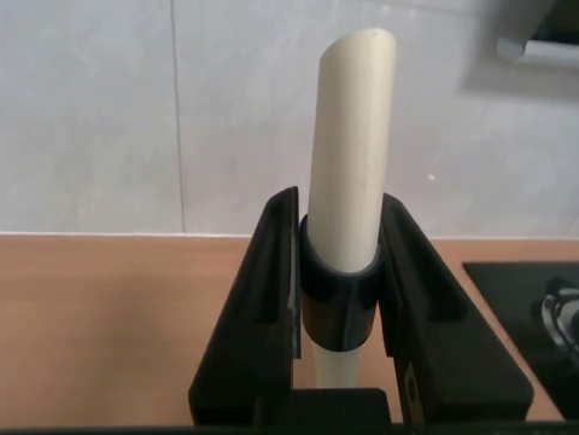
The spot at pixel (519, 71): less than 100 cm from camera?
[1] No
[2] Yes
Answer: [2] Yes
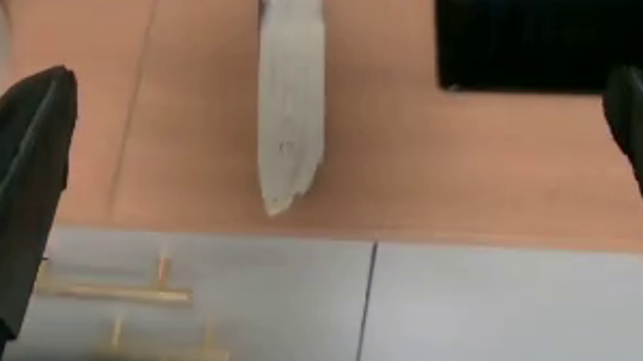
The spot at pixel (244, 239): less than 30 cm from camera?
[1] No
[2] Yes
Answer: [1] No
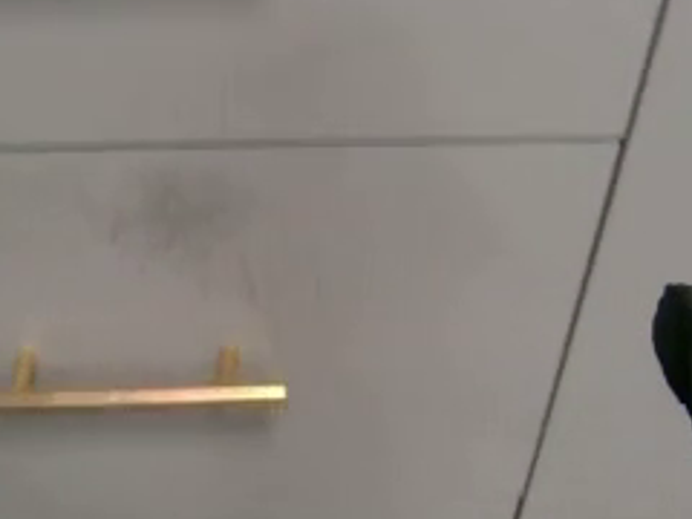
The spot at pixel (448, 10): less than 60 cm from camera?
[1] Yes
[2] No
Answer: [1] Yes
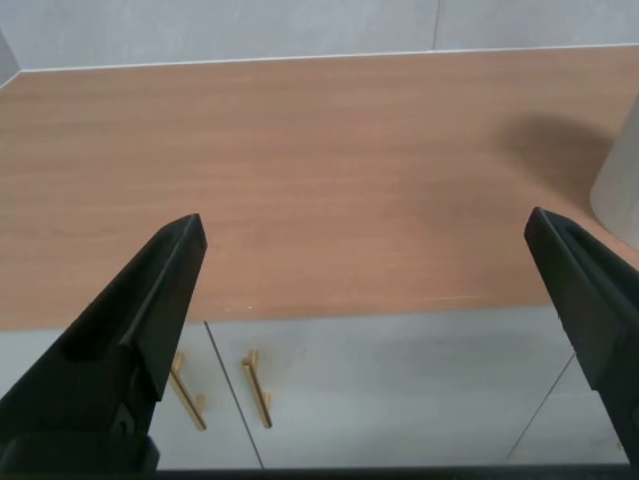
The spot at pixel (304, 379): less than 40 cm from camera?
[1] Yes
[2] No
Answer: [2] No
